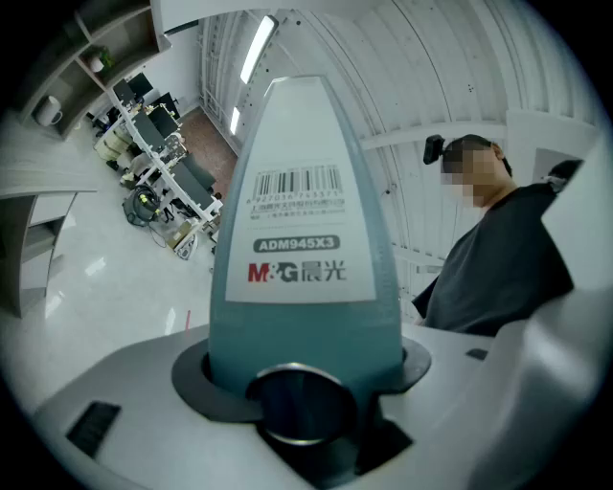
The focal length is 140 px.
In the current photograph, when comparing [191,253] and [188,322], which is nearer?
[188,322]

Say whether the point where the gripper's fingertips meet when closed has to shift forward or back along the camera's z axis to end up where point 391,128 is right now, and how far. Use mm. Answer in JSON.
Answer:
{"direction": "forward", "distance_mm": 1187}

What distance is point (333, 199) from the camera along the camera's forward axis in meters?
0.073

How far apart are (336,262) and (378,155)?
7.647 ft

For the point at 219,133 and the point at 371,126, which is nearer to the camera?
the point at 371,126

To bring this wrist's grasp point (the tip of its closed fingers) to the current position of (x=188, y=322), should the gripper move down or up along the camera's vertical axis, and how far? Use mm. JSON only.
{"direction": "down", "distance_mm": 814}

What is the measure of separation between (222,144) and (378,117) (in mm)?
5211

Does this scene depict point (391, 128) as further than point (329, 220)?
Yes

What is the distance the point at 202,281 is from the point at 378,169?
3.486 meters

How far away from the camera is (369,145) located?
4.765 ft

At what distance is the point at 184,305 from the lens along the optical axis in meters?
1.382

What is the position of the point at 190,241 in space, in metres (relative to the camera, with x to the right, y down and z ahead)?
(-1.923, -0.043, 2.031)

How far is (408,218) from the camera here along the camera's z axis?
6.931 ft

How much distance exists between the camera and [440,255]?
2.010m

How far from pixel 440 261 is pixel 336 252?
10.369 feet

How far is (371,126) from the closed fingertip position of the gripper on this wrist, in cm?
223.9

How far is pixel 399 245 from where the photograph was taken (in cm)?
271.2

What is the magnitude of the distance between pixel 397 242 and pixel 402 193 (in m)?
1.179

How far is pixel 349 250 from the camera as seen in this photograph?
6.4cm

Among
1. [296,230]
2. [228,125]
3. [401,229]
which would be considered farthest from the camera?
[228,125]

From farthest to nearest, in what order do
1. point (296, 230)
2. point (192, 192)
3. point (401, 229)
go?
point (401, 229) → point (192, 192) → point (296, 230)

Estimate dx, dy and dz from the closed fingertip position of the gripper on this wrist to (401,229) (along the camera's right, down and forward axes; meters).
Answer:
(1.778, -0.334, 2.274)

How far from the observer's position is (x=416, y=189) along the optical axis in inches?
65.91

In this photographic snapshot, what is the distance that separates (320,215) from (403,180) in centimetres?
233.5

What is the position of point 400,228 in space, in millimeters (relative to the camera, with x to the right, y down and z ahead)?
(1771, -298, 2392)

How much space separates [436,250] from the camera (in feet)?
6.644

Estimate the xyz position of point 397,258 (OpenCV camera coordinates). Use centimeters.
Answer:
(212.8, 33.8, 298.5)
